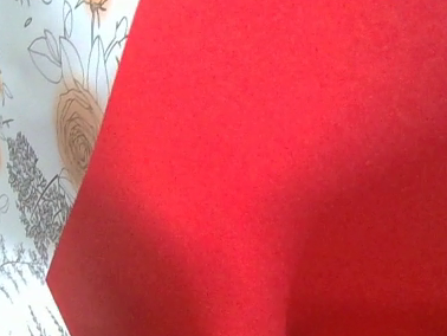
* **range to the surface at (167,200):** 11.9cm
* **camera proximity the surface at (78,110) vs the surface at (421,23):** the surface at (421,23)
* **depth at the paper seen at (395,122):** 6.8cm
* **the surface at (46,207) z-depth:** 19.9cm
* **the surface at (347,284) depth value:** 7.9cm
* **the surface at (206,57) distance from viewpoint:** 9.8cm
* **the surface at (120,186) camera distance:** 13.8cm
